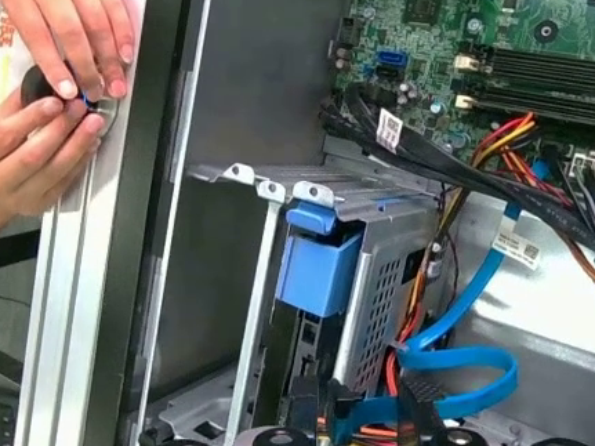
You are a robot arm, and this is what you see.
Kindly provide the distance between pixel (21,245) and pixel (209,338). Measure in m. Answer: 0.693 metres.
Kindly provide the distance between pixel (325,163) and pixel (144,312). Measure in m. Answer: 0.175 metres.
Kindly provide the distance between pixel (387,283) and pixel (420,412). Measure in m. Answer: 0.099 metres.
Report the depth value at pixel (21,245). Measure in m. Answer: 0.880 metres.
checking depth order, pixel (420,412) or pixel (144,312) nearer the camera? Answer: Pixel (420,412).
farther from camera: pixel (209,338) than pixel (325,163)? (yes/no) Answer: No.
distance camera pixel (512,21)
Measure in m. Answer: 0.288 metres.
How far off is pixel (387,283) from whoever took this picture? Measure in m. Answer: 0.237 metres.
